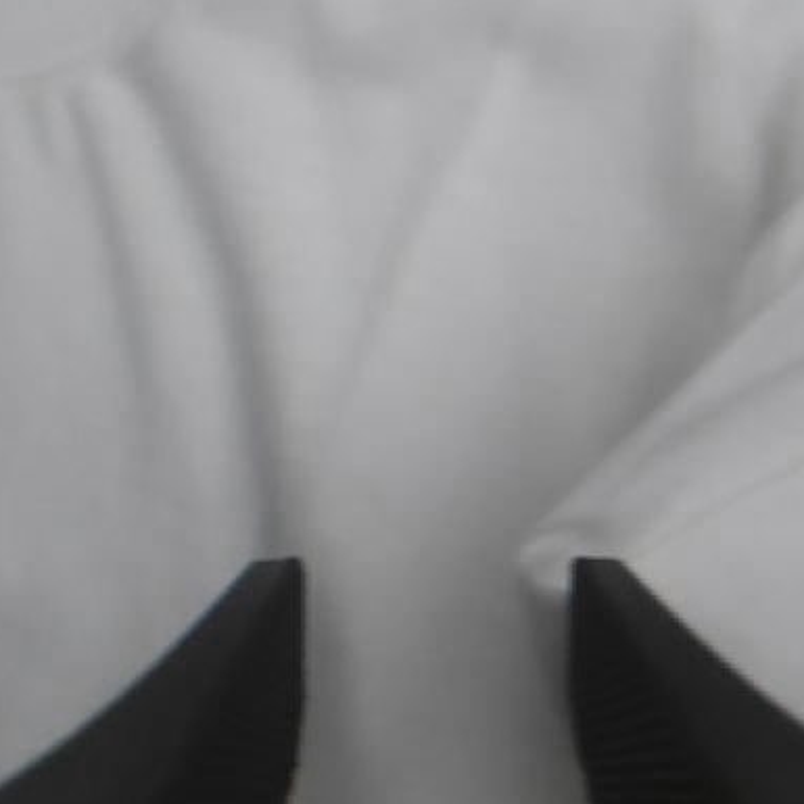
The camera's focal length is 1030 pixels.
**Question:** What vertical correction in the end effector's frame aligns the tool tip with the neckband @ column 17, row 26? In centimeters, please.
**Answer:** 6.2 cm up

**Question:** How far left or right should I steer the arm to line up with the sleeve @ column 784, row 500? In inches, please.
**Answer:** 2.4 in to the right

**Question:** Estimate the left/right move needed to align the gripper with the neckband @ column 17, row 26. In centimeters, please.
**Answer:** 8.6 cm to the left

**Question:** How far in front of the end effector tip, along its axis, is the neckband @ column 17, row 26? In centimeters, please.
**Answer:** 12.6 cm

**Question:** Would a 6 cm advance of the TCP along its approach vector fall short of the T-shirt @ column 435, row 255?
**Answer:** Yes

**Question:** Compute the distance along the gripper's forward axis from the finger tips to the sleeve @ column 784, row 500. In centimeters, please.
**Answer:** 5.2 cm

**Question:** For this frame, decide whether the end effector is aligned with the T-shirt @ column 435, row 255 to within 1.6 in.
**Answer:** Yes

